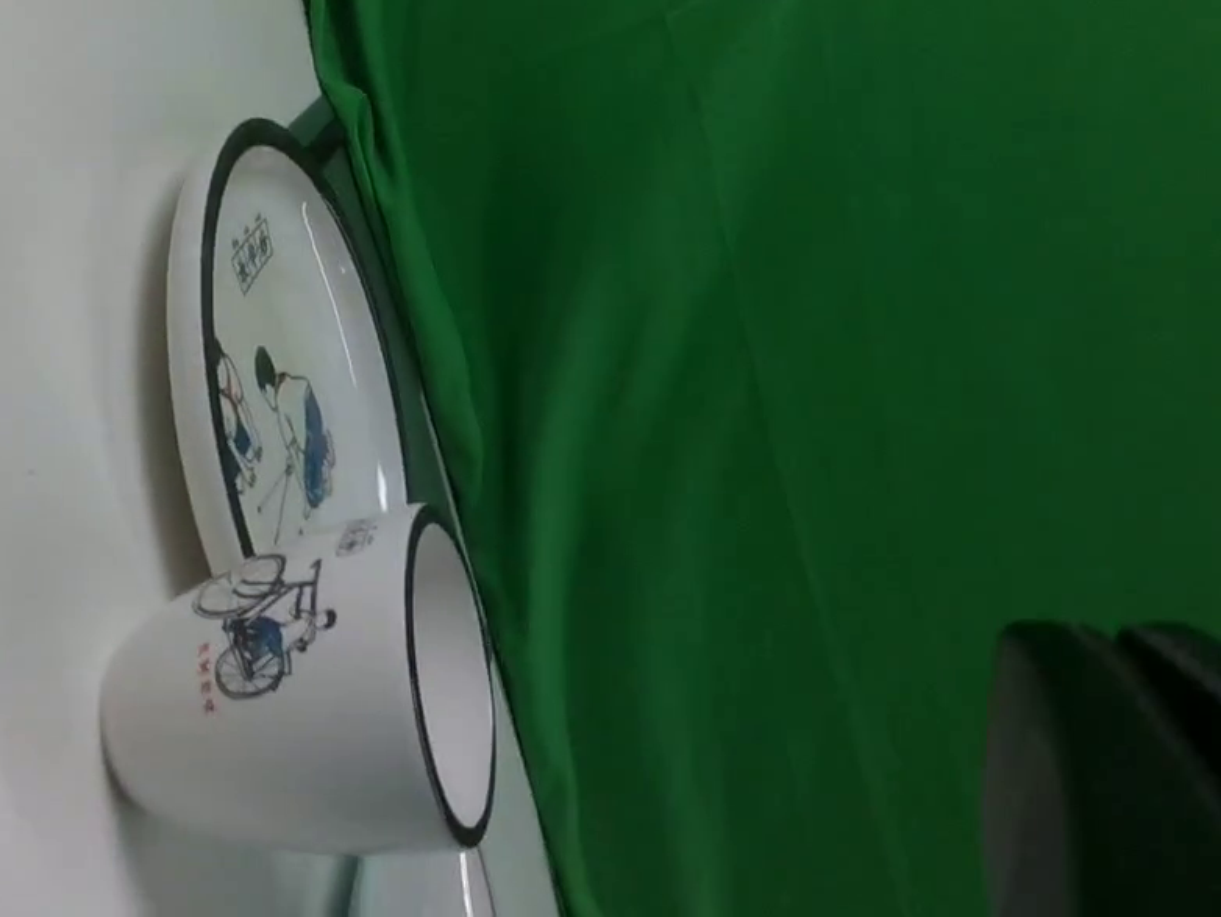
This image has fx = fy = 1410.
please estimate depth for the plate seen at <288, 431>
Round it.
Approximately 48 centimeters.

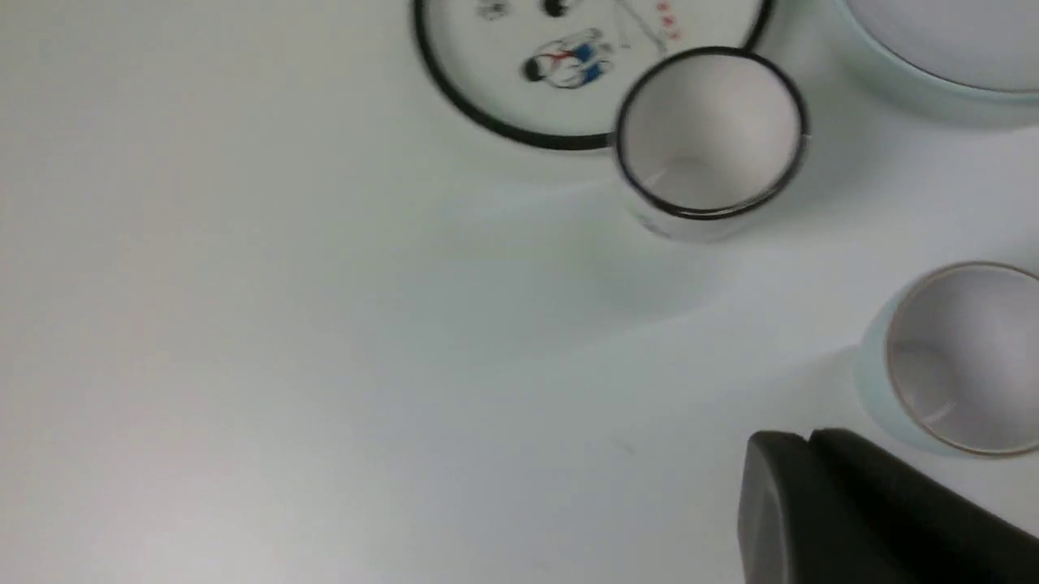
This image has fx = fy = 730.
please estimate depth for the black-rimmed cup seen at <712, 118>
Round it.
Approximately 33 centimeters.

